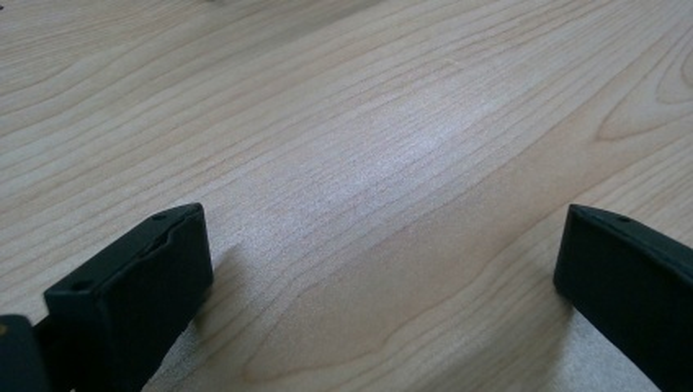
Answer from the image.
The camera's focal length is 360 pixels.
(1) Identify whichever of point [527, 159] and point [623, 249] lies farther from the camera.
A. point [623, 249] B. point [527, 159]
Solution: B
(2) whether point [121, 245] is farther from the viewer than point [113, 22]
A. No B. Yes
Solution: A
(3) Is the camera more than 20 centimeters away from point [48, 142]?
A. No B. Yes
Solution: A
